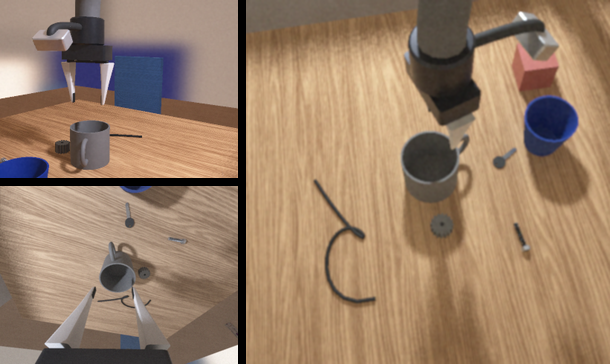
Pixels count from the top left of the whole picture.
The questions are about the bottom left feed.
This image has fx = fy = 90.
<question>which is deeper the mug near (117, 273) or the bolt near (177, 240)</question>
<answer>mug</answer>
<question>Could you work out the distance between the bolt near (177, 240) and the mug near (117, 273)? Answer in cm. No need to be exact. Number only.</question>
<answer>19</answer>
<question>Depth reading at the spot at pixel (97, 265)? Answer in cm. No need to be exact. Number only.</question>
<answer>29</answer>
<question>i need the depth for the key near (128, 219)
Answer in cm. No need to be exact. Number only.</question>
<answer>21</answer>
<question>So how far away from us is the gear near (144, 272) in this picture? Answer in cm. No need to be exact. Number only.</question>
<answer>27</answer>
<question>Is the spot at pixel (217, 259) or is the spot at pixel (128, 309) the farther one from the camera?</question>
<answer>spot at pixel (128, 309)</answer>
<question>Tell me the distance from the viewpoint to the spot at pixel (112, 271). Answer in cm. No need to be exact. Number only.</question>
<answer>29</answer>
